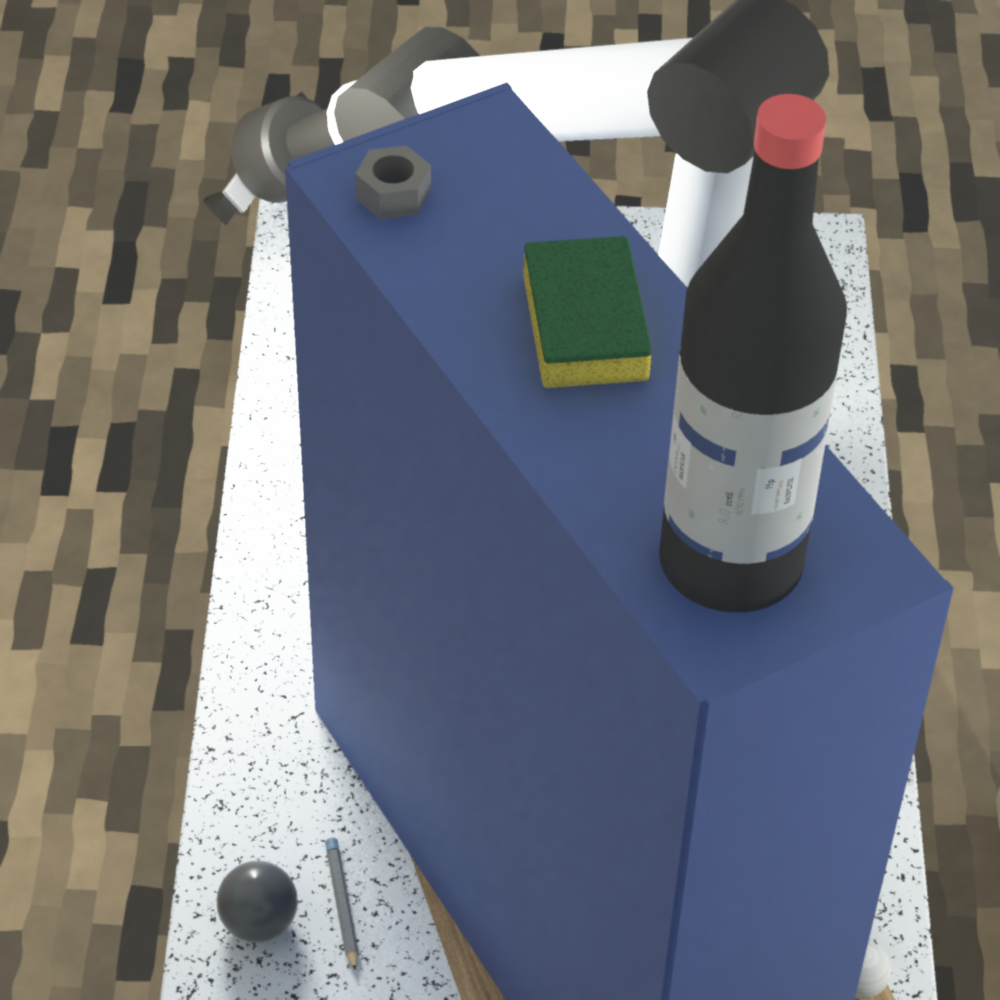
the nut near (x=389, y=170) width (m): 0.04
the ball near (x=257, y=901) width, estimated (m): 0.06
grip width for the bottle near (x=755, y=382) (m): 0.07
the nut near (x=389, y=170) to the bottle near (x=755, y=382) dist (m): 0.40
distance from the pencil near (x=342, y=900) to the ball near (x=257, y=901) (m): 0.08
